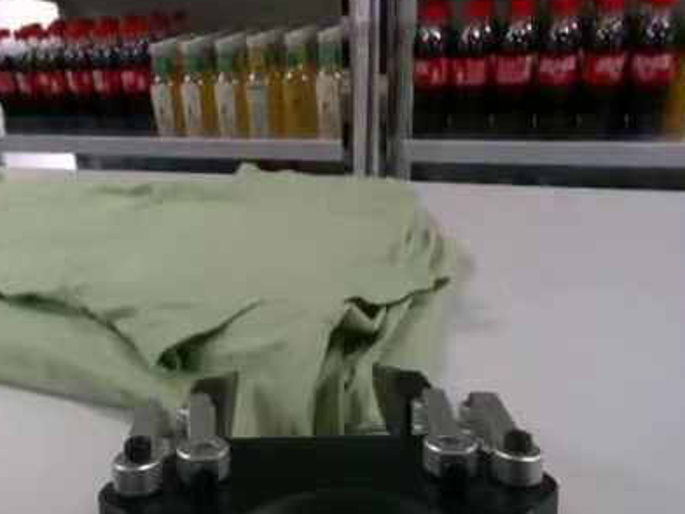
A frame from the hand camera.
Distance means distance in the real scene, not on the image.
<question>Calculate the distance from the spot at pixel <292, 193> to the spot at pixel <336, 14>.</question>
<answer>951 millimeters</answer>
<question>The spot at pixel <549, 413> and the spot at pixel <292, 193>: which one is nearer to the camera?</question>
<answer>the spot at pixel <549, 413></answer>
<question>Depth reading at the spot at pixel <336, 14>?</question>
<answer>1329 millimeters</answer>
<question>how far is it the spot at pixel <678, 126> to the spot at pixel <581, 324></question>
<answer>814 millimeters</answer>
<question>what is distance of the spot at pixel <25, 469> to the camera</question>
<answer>214 millimeters</answer>
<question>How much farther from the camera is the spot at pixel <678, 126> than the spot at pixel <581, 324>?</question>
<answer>653 millimeters</answer>
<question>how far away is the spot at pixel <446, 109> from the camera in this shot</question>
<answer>1057 millimeters</answer>
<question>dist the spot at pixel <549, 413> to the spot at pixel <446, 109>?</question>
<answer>879 millimeters</answer>
